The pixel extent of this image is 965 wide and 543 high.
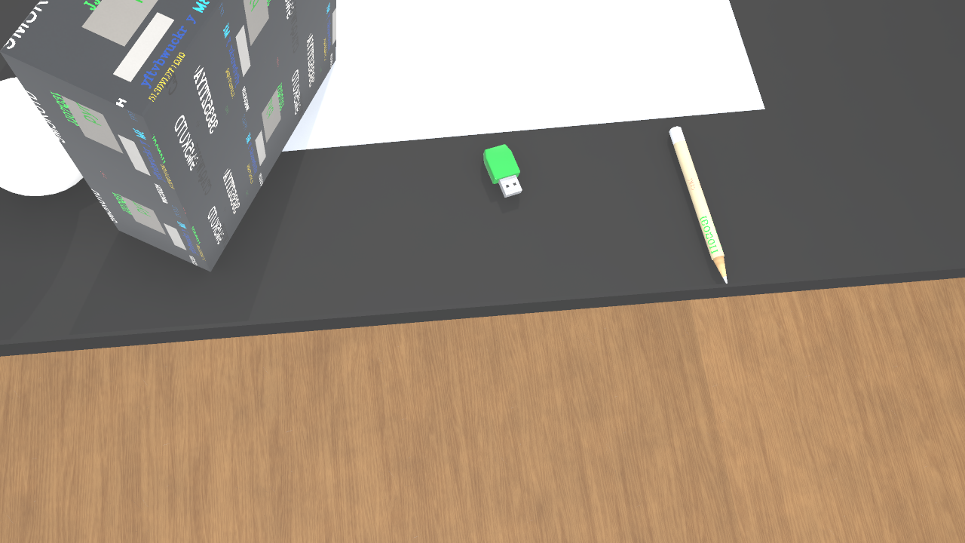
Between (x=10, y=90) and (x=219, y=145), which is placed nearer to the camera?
(x=219, y=145)

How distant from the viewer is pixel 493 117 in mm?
551

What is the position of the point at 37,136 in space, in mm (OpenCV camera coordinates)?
(-237, -72, 428)

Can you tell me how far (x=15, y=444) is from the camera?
1167 millimetres

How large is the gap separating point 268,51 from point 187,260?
5.62 inches

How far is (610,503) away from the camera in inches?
50.79

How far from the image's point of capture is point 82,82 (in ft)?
1.014

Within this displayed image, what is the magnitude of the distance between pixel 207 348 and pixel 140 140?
0.986 m

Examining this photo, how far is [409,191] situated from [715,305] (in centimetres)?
103.4

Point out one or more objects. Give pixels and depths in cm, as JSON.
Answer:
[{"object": "pen", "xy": [698, 200], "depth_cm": 54.9}]

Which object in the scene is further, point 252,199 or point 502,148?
point 502,148

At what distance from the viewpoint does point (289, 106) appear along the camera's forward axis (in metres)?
0.487

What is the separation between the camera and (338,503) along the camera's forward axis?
121.8 centimetres

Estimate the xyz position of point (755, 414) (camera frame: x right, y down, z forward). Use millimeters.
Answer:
(471, 246, 1384)

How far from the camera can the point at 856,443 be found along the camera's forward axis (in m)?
1.399

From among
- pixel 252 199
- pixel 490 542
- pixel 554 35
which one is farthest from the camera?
pixel 490 542

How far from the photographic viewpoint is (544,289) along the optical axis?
516 millimetres

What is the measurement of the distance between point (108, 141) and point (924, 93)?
0.584m
